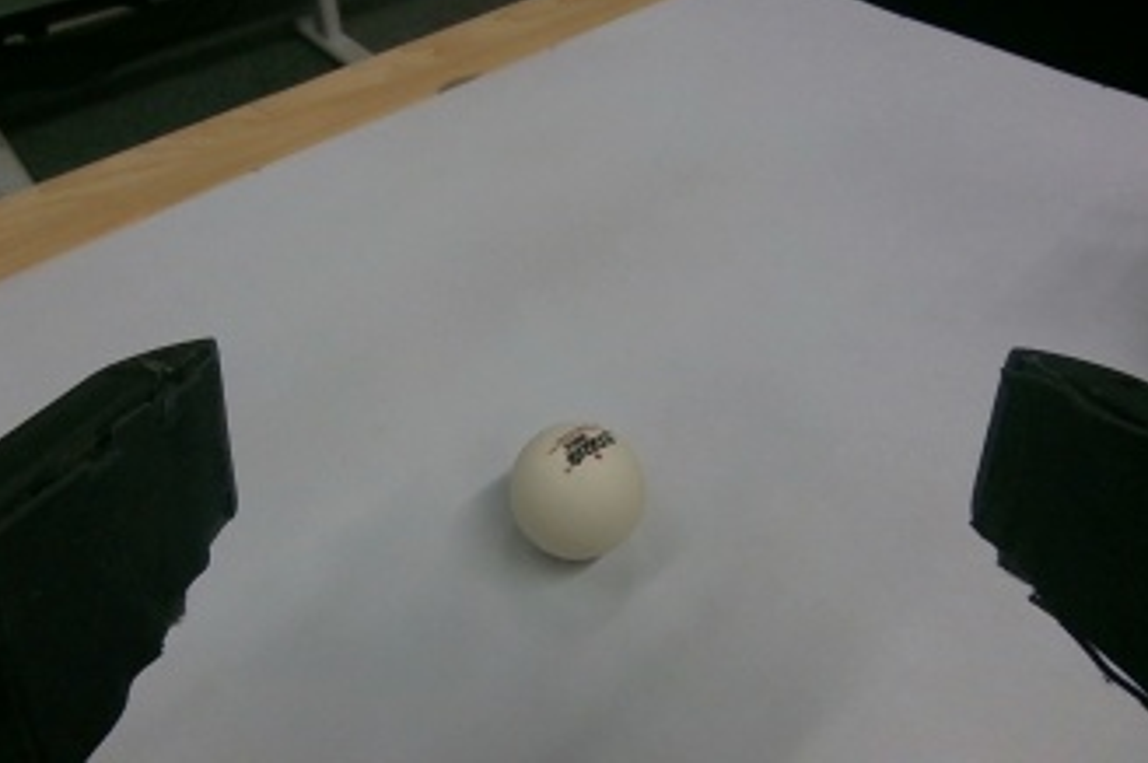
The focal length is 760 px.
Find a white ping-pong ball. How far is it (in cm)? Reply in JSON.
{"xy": [575, 470], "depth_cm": 20.9}
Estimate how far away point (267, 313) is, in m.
0.30
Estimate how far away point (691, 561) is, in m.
0.23
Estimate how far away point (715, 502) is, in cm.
24.6
